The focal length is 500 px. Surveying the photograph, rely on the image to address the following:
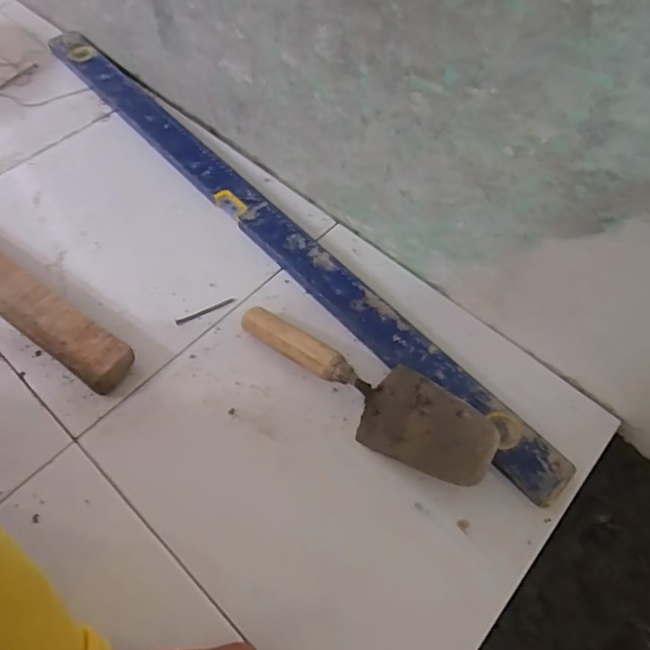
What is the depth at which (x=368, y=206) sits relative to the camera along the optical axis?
0.601 meters

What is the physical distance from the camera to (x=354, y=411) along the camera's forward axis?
0.519 meters

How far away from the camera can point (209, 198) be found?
659 millimetres

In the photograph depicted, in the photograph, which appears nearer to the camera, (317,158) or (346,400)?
(346,400)

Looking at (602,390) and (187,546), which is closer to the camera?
(187,546)

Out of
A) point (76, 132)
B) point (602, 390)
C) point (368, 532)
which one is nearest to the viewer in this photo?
point (368, 532)

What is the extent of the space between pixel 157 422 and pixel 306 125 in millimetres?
372

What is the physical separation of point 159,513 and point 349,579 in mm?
189

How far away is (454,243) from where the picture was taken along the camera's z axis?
530 millimetres

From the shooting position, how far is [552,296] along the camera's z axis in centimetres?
47.2

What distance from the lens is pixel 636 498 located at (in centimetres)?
52.3

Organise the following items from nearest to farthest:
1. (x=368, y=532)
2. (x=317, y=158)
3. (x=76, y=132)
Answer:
1. (x=368, y=532)
2. (x=317, y=158)
3. (x=76, y=132)

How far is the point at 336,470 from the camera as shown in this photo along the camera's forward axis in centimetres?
49.1

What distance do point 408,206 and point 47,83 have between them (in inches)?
25.28

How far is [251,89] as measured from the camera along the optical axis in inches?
24.00

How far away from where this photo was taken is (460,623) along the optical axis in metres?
0.421

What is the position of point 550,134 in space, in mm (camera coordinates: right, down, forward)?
(172, -145, 378)

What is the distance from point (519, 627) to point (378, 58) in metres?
0.541

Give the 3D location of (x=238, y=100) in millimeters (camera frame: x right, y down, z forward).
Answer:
(-113, -295, 654)

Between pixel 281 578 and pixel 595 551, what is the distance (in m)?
0.319

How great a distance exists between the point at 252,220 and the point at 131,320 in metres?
0.191

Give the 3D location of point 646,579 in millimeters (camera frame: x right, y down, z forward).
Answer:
(314, 249, 482)
